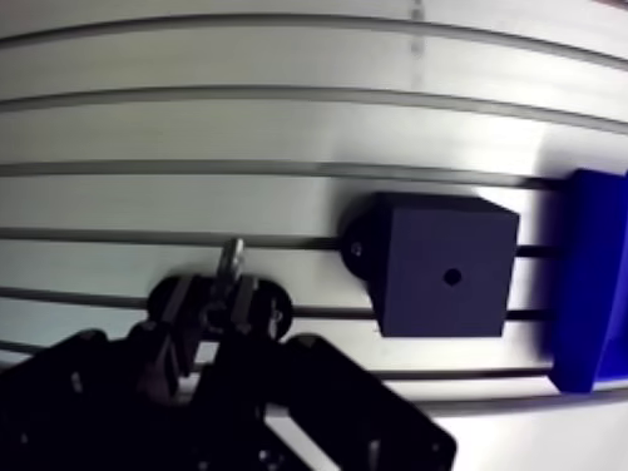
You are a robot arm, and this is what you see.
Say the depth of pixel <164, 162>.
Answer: Approximately 12.5 inches
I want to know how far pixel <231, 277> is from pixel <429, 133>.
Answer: Approximately 7.4 inches
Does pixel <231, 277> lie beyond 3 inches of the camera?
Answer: Yes
